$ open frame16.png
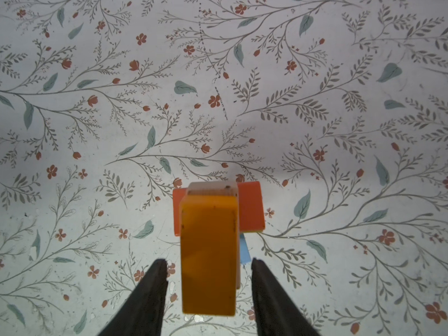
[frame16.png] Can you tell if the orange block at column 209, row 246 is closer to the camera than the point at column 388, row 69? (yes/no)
yes
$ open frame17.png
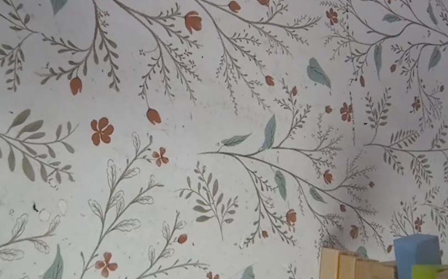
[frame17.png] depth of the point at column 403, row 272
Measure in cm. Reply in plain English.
The camera is 29.7 centimetres from the point at column 403, row 272.
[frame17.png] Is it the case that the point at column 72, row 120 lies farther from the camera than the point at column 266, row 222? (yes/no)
no
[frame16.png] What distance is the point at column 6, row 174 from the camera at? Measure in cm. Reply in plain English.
It's 23.5 centimetres away.
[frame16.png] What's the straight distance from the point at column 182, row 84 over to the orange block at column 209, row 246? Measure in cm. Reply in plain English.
approx 22.3 centimetres
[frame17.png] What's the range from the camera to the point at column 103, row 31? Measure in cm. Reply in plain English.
Its depth is about 23.5 centimetres.
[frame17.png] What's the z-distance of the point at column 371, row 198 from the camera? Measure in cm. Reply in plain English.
39.2 centimetres from the camera.
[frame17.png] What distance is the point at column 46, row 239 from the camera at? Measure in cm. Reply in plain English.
Roughly 20.2 centimetres.
